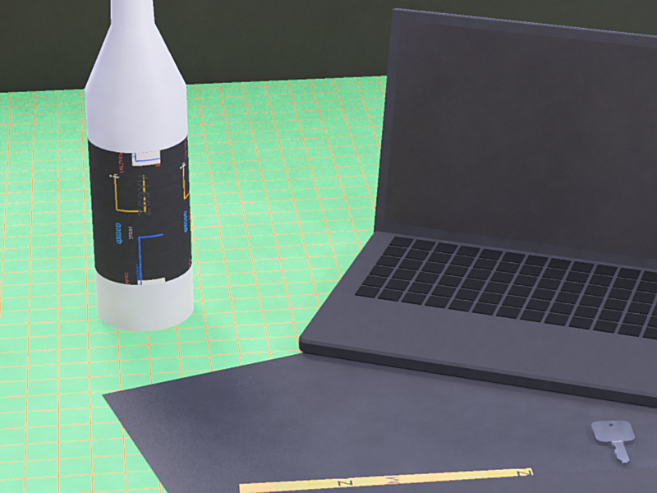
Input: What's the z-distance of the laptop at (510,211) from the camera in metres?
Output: 1.73
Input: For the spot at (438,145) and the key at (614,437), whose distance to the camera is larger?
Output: spot at (438,145)
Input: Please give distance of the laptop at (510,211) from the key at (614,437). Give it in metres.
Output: 0.30
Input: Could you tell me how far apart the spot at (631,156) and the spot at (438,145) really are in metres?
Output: 0.16
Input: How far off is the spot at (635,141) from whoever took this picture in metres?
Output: 1.69
